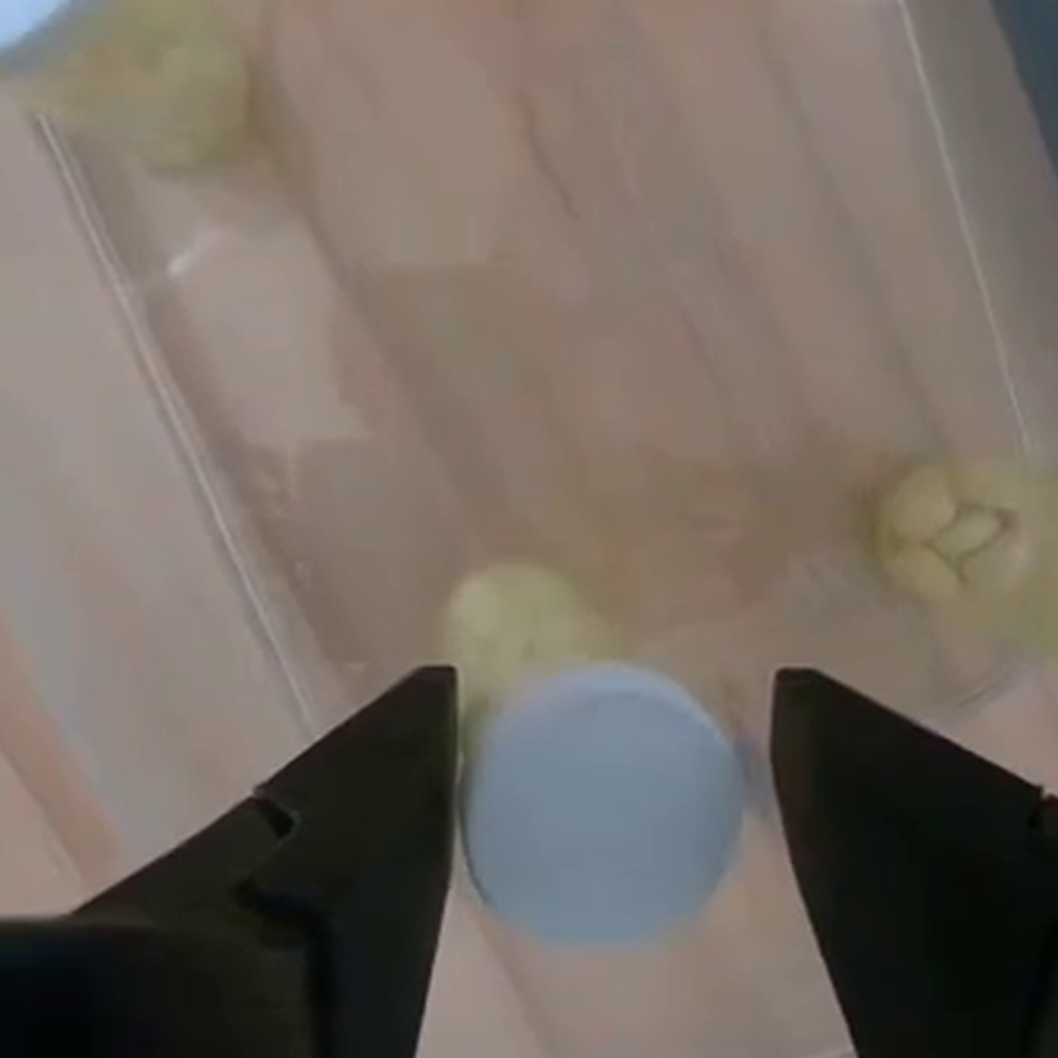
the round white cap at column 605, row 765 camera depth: 87 millimetres
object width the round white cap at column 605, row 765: 24 millimetres
